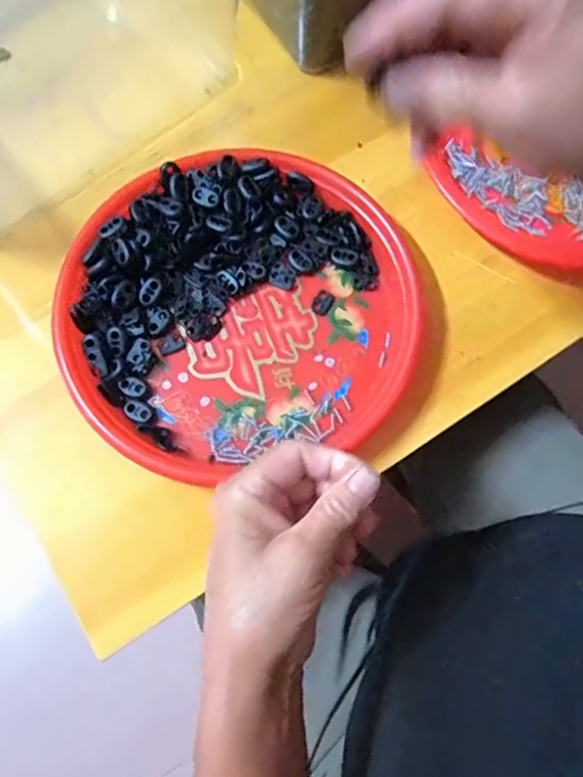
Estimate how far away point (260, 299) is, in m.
0.362
